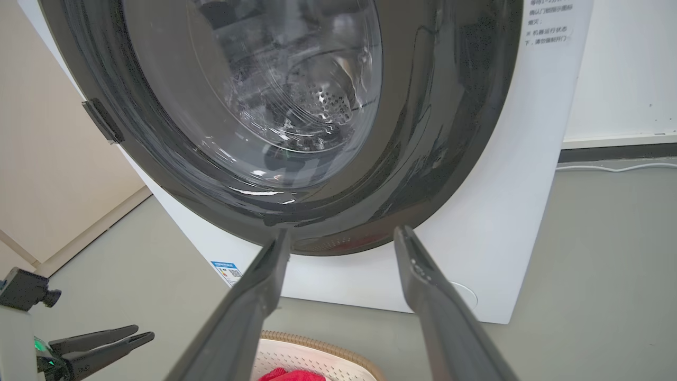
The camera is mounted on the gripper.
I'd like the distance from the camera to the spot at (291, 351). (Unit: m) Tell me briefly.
Roughly 0.386 meters from the viewpoint.

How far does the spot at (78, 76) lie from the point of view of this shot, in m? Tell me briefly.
Looks like 0.298 meters.

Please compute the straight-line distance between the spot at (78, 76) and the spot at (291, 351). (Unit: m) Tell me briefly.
Roughly 0.461 meters in a straight line.

